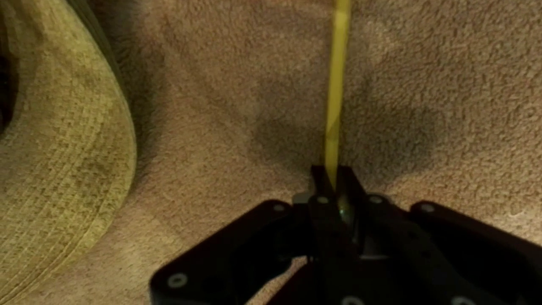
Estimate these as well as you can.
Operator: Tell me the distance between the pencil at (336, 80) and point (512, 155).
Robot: Approx. 10.5 centimetres.
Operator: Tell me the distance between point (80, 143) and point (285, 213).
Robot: Approx. 11.4 centimetres.
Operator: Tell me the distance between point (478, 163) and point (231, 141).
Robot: Approx. 13.7 centimetres.
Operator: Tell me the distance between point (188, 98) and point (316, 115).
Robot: Approx. 7.0 centimetres.
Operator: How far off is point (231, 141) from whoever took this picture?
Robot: Approx. 17.3 centimetres.
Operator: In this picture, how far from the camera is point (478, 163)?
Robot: Approx. 17.1 centimetres.
